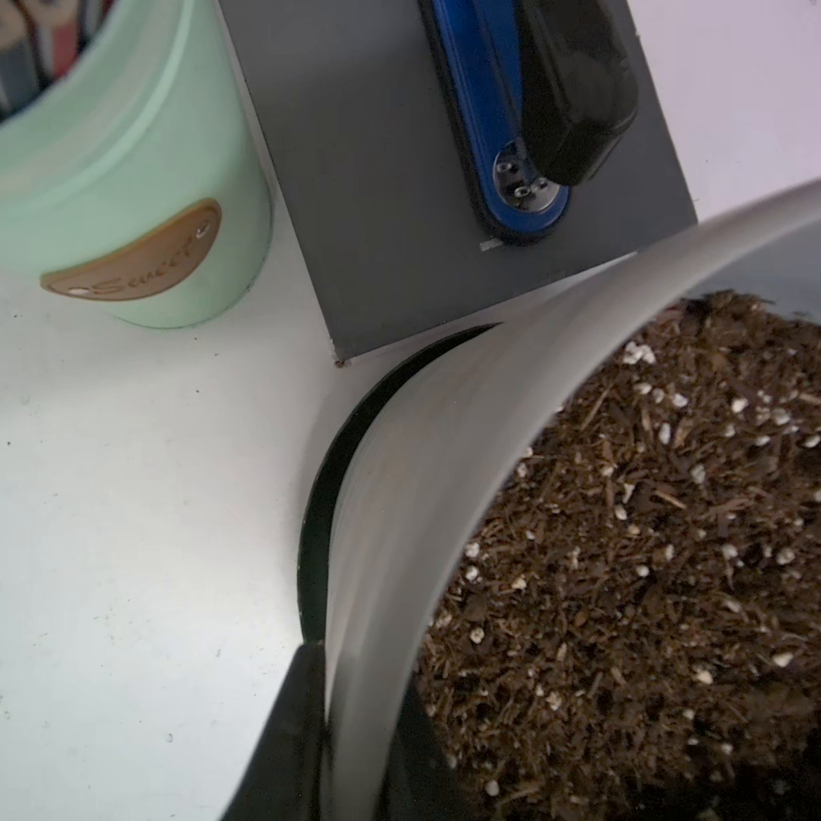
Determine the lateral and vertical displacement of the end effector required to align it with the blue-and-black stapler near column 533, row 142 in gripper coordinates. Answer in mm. Right 63 mm; up 92 mm.
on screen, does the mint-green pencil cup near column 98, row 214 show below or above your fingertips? Above.
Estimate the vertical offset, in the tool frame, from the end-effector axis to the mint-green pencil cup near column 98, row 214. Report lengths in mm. Up 77 mm.
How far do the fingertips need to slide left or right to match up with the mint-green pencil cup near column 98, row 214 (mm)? Left 59 mm.
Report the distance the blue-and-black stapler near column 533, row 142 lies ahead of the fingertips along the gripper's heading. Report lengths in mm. About 116 mm.
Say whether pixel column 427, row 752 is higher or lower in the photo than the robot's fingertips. Lower.
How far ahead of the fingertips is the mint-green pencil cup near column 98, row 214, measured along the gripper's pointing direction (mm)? About 53 mm.
